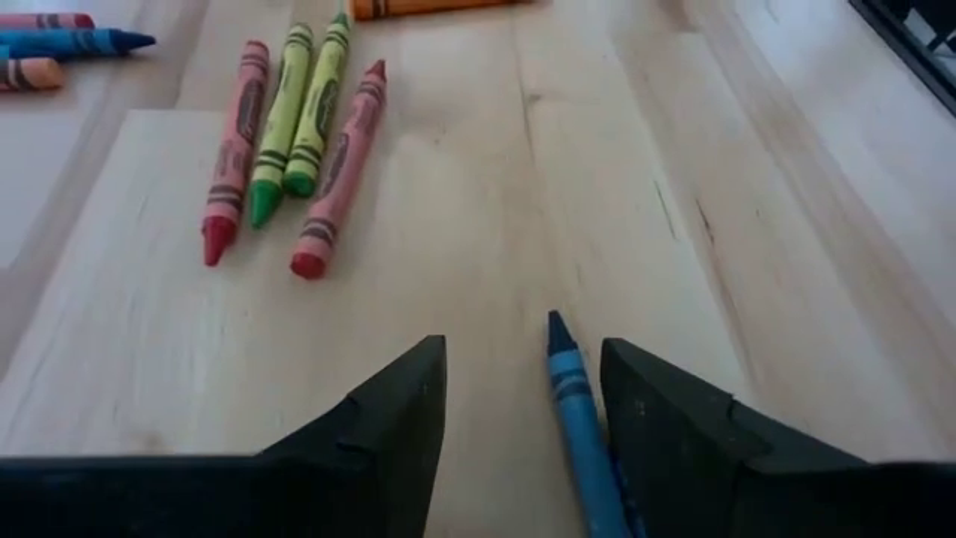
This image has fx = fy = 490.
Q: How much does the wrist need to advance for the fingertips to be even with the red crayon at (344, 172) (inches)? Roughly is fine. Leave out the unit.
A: 2
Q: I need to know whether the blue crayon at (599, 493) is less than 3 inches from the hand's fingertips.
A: Yes.
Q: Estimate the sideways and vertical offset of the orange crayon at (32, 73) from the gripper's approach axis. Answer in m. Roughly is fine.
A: left: 0.15 / up: 0.06
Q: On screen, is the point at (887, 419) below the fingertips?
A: Yes.
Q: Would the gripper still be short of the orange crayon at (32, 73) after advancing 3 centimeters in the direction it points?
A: Yes.
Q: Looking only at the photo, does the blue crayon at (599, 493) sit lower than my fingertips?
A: Yes.
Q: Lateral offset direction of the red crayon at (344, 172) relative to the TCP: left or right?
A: left
